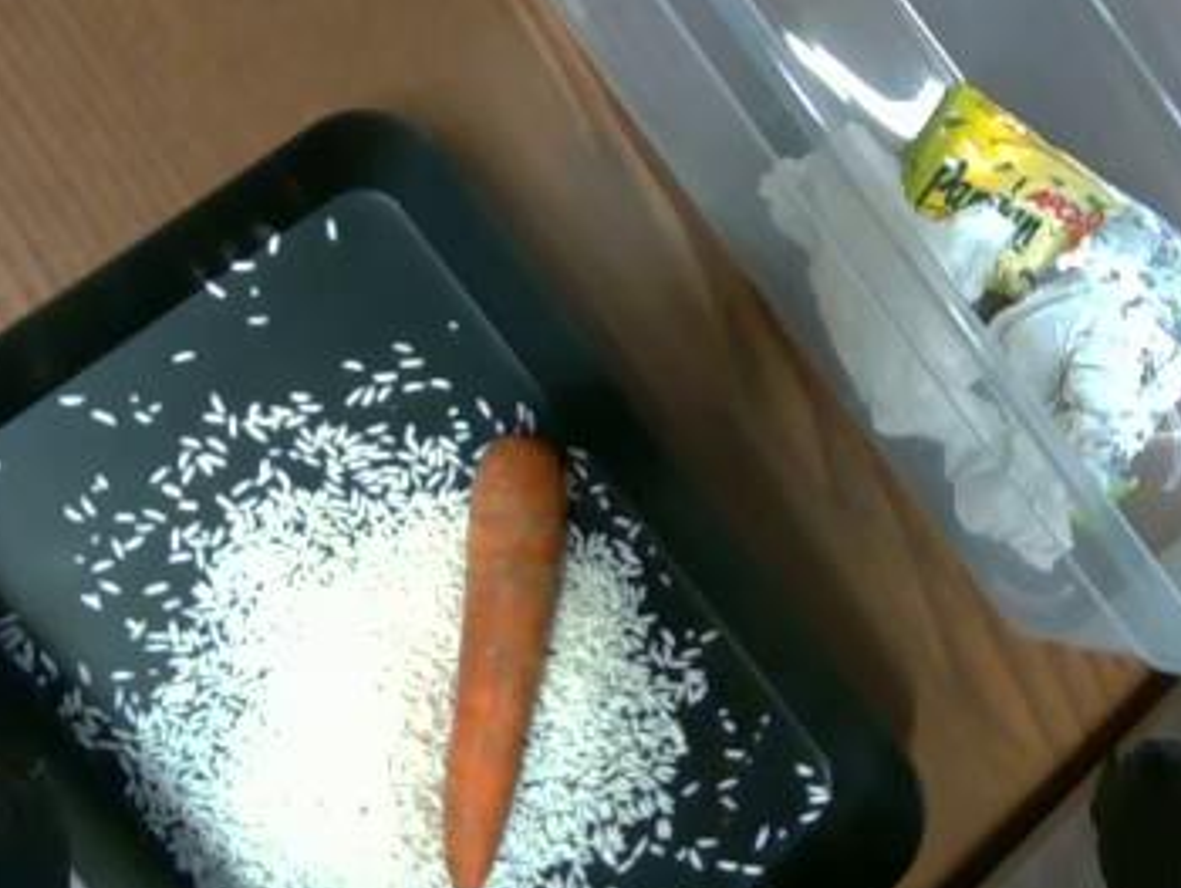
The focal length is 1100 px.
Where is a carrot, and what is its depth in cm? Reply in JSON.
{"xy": [517, 498], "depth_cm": 31.1}
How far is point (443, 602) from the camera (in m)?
0.327
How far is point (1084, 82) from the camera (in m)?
0.352
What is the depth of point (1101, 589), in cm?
30.4
